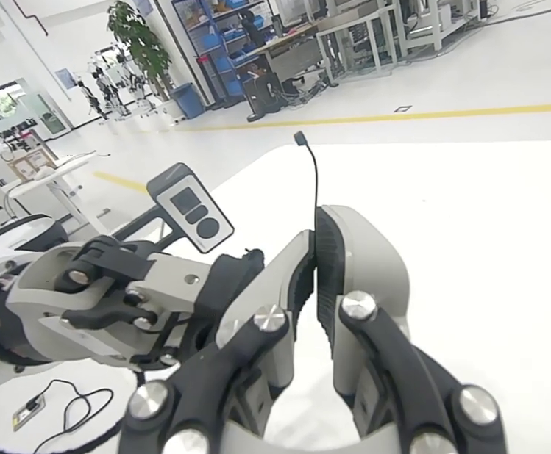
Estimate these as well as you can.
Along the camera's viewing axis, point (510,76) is two thousand two hundred sixty-one millimetres out.
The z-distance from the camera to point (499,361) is two hundred forty-three millimetres.
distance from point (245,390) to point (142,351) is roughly one hundred six millimetres
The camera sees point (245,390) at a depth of seventy-six millimetres.
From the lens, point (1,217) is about two thousand nine hundred fifty-one millimetres away.
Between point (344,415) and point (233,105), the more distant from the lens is point (233,105).
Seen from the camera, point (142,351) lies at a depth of one hundred sixty-four millimetres.
